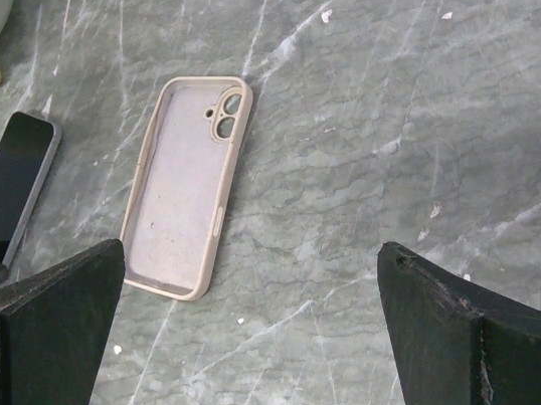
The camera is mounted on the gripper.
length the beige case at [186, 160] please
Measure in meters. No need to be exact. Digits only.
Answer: 0.15
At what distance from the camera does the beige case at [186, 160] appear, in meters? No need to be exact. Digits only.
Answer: 0.31
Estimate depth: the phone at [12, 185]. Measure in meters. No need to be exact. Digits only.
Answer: 0.37
